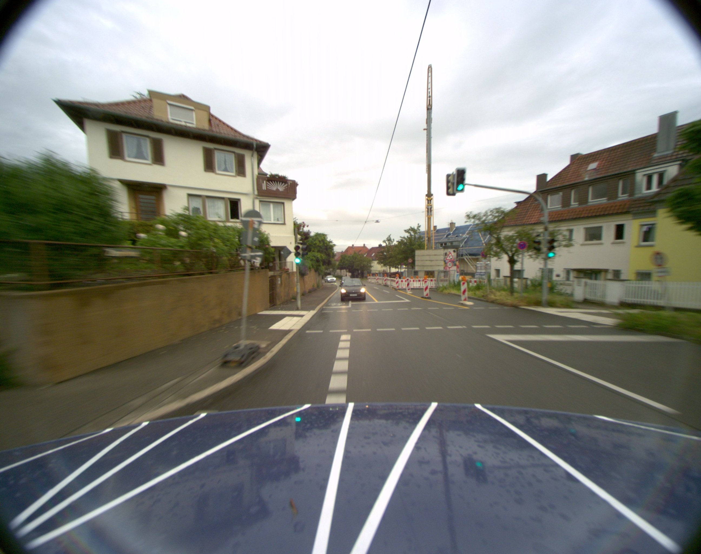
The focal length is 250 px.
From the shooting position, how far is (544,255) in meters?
12.2

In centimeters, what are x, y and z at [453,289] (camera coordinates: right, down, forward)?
(835, 80, 2030)

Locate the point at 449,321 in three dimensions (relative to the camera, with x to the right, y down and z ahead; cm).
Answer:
(351, 149, 885)

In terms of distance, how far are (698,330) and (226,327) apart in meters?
12.1

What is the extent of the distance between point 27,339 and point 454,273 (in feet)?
77.7

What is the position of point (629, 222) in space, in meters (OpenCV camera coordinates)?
(17.80, -3.64, 15.78)

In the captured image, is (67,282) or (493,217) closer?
(67,282)

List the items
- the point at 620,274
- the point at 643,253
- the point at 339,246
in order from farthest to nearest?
the point at 339,246 > the point at 620,274 > the point at 643,253

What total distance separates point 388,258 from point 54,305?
43.4 m

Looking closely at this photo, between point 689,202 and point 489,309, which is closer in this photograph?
point 689,202

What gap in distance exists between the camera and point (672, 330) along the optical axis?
6.01 m

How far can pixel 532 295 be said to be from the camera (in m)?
13.3

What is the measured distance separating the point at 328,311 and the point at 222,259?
6.03 metres

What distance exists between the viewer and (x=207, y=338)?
21.7 ft

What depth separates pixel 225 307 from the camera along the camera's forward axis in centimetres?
769

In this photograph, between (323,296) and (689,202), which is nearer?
(689,202)

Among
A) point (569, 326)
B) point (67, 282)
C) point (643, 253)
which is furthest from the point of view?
point (643, 253)

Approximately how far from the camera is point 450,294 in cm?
1903

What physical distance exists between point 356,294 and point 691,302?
1428 centimetres

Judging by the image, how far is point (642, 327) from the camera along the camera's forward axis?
6.56m

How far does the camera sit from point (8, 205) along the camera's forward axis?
3.60 meters

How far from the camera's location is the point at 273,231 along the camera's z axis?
16.4 meters

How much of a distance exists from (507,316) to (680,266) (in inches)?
401
